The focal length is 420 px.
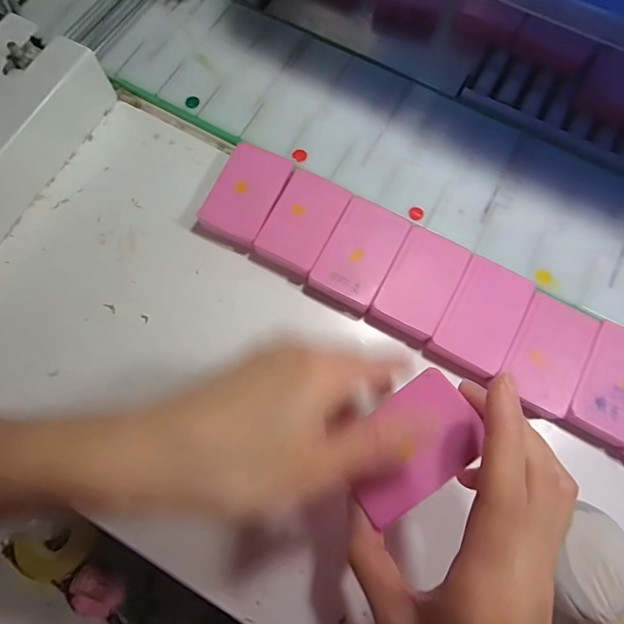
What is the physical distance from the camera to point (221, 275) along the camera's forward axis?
0.29 meters

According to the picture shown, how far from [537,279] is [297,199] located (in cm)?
17.4

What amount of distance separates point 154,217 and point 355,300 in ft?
0.52

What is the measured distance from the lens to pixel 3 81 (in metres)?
0.28

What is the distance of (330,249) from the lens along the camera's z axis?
0.28 meters

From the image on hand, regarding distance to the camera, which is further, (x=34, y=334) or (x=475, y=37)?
(x=475, y=37)

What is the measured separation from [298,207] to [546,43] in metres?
0.25

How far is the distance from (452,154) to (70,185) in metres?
0.29

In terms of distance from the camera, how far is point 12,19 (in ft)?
0.96

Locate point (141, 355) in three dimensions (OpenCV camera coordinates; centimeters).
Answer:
(-11.2, 2.9, 27.3)

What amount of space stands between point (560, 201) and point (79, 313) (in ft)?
1.14

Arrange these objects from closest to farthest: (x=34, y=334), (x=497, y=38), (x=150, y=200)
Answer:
1. (x=34, y=334)
2. (x=150, y=200)
3. (x=497, y=38)

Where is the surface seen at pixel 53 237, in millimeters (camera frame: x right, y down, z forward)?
(-185, -54, 295)

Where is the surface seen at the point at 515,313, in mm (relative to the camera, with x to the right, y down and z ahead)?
(131, 1, 267)

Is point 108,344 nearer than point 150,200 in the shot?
Yes

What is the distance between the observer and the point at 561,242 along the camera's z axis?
0.29 meters

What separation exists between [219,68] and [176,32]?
0.174 feet

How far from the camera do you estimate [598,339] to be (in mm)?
264

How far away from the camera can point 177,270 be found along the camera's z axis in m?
0.29

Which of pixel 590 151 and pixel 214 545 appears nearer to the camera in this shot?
pixel 214 545

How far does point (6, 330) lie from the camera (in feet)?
0.90

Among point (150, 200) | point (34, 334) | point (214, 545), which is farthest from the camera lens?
point (150, 200)

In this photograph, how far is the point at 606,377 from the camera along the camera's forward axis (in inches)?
10.13
